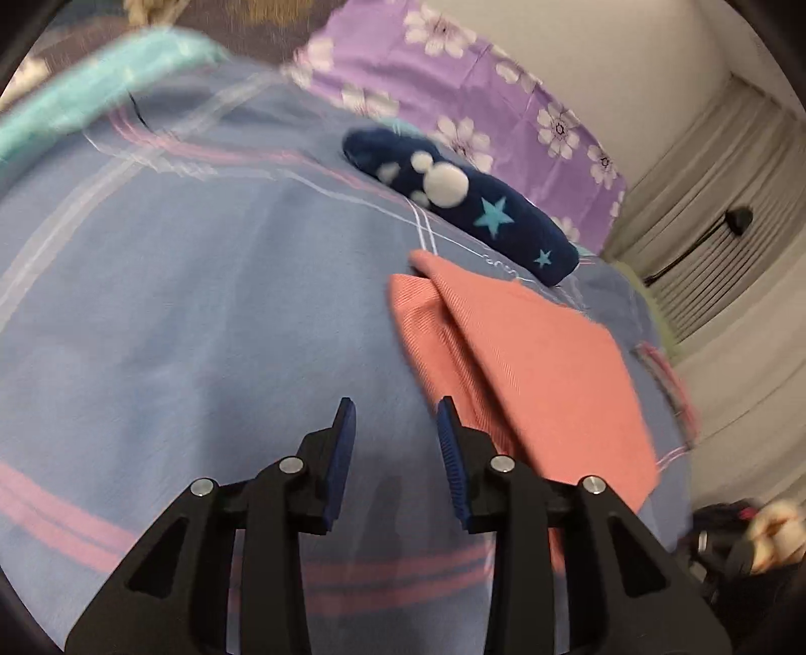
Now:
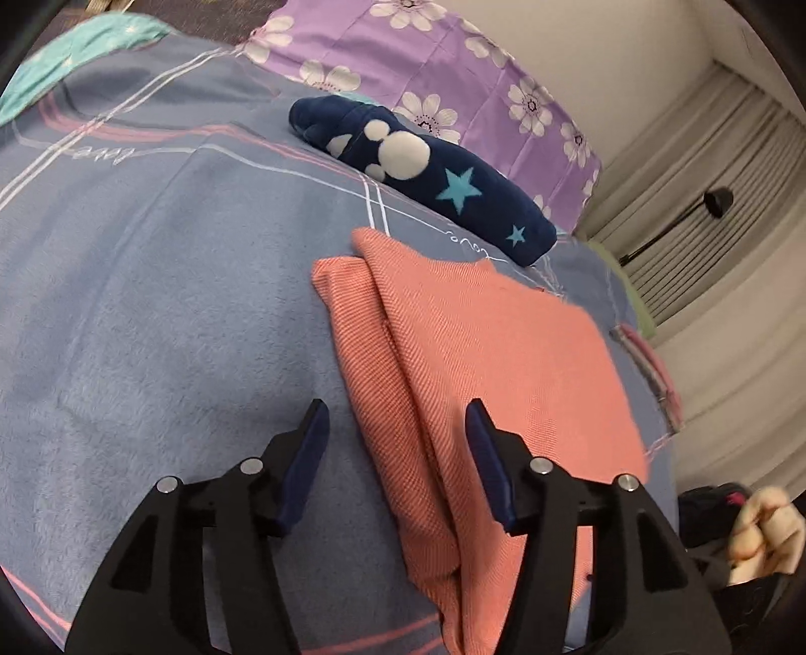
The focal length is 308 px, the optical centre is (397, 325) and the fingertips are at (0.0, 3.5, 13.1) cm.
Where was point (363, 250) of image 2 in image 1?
[422, 270]
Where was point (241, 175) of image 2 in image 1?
[319, 202]
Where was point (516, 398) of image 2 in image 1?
[542, 405]
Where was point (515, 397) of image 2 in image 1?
[541, 405]
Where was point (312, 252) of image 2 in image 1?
[382, 269]
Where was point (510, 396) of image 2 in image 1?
[537, 404]
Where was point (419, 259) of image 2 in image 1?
[464, 279]
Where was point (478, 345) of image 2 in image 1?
[512, 354]
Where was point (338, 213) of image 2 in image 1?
[398, 237]
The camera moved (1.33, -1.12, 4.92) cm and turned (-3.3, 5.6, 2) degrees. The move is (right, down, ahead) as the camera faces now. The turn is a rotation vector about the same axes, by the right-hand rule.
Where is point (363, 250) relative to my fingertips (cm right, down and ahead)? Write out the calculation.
Same point in image 1: (422, 270)
Lens distortion: small
With the camera's turn undone = (422, 270) rotated by (3.3, -5.6, -2) degrees = (390, 251)
Shift in x = 390 - 363 = 27 px
Pixels from centre = 390 - 397 = -7 px
Depth = (focal length * move right - pixels from centre * move ahead) / shift = (308 * 1.33 - (-7) * 4.92) / 27 = (409.64 - (-34.44)) / 27 = 444.08 / 27 = 16.4 cm
Right of the camera = (x - centre x) * depth / focal length = (363 - 397) * 16.4 / 308 = -1.8 cm
Down from the camera = (y - centre y) * depth / focal length = (250 - 325) * 16.4 / 308 = -4.0 cm
From the fingertips = (right, down, depth) - fingertips = (-1.8, -4.0, 16.4) - (0.0, 3.5, 13.1) = (-1.8, -7.5, 3.3) cm
If I closed now, would that point be between the fingertips? no
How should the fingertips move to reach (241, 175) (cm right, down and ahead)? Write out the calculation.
Same point in image 1: (319, 202)
Lens distortion: too large to triangulate
Depth: about 16.5 cm
Right of the camera: about -10.2 cm
Down from the camera: about -9.8 cm
From the fingertips = (right, down, depth) - fingertips = (-10.2, -9.8, 16.5) - (0.0, 3.5, 13.1) = (-10.2, -13.3, 3.4) cm
If I closed now, would that point be between the fingertips? no
